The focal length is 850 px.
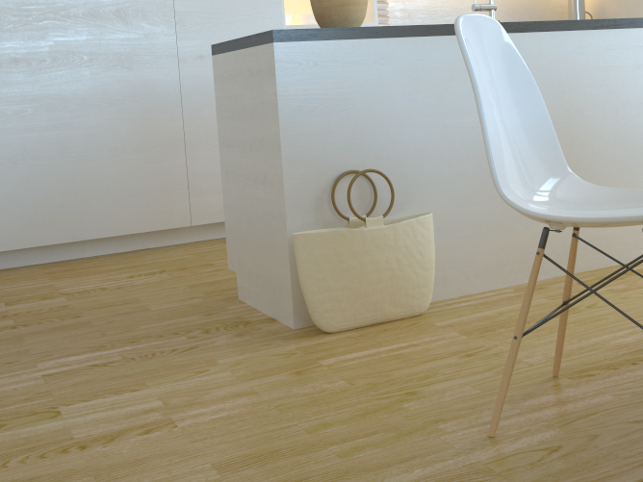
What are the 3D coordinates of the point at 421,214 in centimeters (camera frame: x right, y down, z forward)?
(33, -9, 285)

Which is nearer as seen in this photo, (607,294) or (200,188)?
(607,294)

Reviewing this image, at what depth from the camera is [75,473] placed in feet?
5.94

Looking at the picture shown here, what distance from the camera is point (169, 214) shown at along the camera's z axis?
4378mm

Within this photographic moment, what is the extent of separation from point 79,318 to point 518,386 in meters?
1.65

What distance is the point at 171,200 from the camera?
4373 mm

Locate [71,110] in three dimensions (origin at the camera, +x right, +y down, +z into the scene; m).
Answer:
(-1.21, -0.63, 4.09)

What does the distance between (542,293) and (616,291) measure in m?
0.25

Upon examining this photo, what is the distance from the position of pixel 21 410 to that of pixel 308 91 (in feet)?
4.06

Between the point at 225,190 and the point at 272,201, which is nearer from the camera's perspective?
the point at 272,201

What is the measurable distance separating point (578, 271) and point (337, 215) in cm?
105

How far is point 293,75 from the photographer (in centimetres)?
264

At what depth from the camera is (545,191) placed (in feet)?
6.39

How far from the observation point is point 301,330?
108 inches

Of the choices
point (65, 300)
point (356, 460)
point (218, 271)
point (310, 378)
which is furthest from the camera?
point (218, 271)

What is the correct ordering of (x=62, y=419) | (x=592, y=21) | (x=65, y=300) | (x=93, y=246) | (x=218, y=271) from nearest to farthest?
1. (x=62, y=419)
2. (x=592, y=21)
3. (x=65, y=300)
4. (x=218, y=271)
5. (x=93, y=246)

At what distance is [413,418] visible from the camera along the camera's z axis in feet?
6.47

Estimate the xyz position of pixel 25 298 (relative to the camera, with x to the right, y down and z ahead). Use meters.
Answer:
(-1.19, 0.23, 3.47)

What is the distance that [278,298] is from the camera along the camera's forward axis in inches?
112

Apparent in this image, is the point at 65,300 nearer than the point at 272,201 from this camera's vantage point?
No

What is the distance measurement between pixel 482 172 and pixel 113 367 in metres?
1.41

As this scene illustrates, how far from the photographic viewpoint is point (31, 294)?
11.6 feet

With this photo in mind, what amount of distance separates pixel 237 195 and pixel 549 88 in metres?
1.21
